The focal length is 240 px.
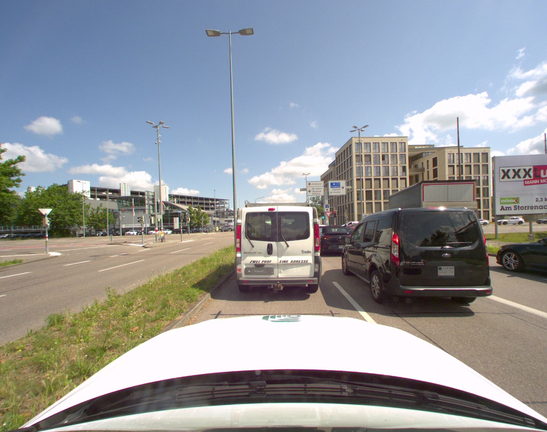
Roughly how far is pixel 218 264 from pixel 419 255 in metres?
5.71

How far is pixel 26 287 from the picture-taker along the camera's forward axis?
23.0ft

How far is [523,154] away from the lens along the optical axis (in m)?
16.9

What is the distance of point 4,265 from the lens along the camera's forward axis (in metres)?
11.9

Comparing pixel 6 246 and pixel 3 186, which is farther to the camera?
pixel 6 246

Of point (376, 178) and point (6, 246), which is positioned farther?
point (376, 178)

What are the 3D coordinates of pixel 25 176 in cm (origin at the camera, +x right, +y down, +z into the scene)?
(-2477, -390, 2446)

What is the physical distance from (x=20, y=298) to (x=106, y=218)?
58.6 metres

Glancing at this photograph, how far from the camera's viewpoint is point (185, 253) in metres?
14.2

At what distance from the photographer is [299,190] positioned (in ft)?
94.3

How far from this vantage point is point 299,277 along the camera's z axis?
4.91m

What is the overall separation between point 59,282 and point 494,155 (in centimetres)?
2543

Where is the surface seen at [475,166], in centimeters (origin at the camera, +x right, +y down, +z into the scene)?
(6133, -1479, 7135)

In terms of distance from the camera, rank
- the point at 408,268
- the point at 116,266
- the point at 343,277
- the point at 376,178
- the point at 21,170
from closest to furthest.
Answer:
the point at 408,268 → the point at 343,277 → the point at 116,266 → the point at 21,170 → the point at 376,178

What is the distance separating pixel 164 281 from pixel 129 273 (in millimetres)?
3205

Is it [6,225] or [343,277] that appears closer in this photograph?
[343,277]

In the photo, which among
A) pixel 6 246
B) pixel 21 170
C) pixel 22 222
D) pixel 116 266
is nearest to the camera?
pixel 116 266

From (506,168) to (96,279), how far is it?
24825mm

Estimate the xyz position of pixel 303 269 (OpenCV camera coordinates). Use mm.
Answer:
(629, 1111, 4912)

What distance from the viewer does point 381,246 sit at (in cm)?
456

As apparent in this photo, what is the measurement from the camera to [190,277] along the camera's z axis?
6.41 metres

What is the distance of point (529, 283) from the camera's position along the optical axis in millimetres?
5751

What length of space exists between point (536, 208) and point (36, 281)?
2825 cm
